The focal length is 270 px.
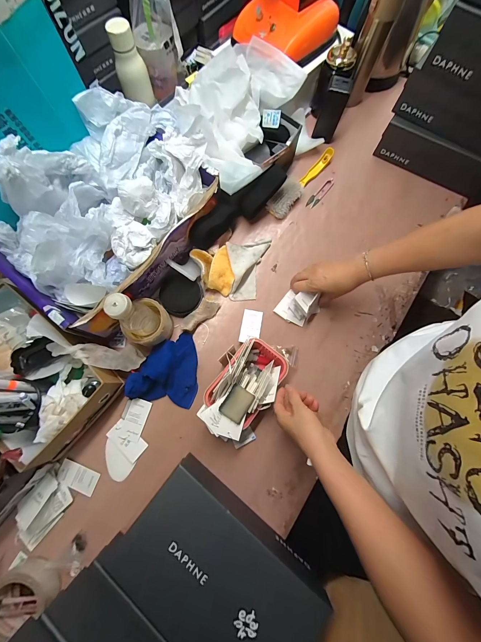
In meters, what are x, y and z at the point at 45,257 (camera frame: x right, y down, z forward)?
(-0.318, -0.104, 0.418)

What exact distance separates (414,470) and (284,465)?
0.947 ft

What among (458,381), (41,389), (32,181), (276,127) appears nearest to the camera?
(458,381)

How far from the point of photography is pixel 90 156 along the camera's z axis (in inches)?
19.44

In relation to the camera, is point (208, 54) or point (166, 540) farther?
point (208, 54)

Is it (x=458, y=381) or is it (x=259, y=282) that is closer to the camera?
(x=458, y=381)

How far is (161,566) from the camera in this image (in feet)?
1.370

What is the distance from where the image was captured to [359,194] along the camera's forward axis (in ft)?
2.225

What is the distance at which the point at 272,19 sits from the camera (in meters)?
0.558

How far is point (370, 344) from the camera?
58.9 centimetres

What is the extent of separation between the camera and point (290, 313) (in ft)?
1.944

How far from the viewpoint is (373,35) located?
0.578 metres

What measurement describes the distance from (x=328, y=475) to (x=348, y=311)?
0.348m

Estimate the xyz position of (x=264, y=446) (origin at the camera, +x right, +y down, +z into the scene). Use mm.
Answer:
(44, 245, 543)

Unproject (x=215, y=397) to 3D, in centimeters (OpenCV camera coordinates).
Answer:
(-5.0, 14.1, 51.3)

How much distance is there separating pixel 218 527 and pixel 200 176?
62.0cm

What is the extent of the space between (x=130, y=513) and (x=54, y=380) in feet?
0.957

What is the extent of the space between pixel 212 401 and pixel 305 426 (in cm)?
17.9

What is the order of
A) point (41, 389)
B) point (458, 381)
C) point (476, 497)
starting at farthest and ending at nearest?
point (41, 389)
point (458, 381)
point (476, 497)

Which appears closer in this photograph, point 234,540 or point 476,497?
point 476,497

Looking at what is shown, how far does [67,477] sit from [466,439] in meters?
0.636

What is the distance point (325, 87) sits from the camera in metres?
0.656

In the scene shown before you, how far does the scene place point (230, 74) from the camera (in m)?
0.551
